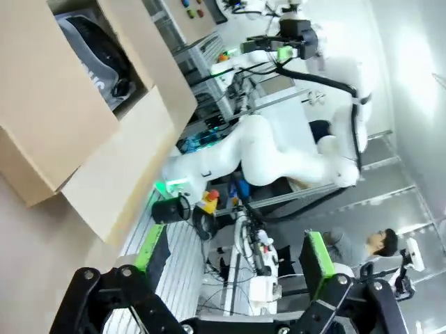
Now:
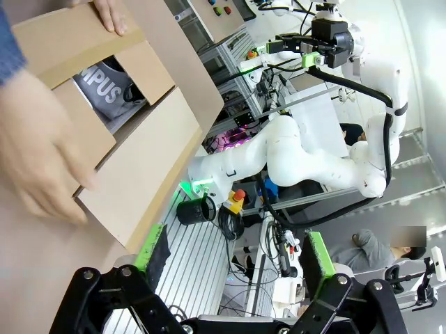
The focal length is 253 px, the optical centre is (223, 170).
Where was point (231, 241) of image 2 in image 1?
[206, 241]
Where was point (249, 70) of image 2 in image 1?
[221, 73]
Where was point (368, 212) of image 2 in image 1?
[338, 212]
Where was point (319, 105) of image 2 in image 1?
[289, 107]
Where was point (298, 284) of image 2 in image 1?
[274, 283]
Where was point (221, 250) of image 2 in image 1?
[196, 250]
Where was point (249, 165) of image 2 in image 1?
[223, 165]
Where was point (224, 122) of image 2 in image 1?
[195, 124]
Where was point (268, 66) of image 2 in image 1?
[240, 69]
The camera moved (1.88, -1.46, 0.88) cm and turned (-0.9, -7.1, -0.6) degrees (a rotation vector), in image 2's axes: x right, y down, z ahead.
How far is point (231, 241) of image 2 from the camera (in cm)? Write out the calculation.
Match in image 1: (206, 241)
Lens distortion: small
Without the rotation = (206, 241) rotated by (0.9, 7.1, 0.6) degrees = (237, 237)
Shift in x = 237 − 231 = 6 px, too small to triangulate
Estimated depth ≈ 102.7 cm
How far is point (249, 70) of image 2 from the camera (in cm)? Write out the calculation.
Match in image 1: (221, 73)
Lens distortion: too large to triangulate
Estimated depth ≈ 160.9 cm
